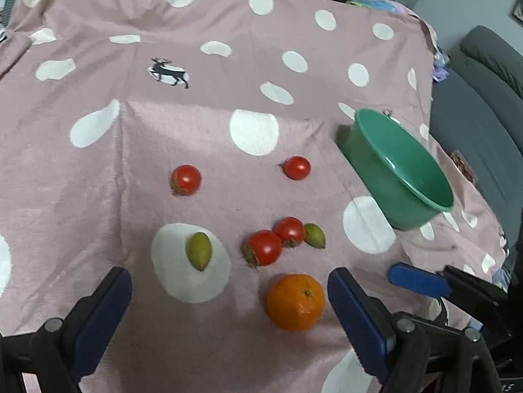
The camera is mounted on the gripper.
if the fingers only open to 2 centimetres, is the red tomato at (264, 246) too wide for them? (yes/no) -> Yes
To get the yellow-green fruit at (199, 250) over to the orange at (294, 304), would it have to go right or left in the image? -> Right
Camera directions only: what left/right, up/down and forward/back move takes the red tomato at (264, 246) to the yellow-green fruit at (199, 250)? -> Left: 4.9 centimetres, down: 0.1 centimetres, back: 1.0 centimetres
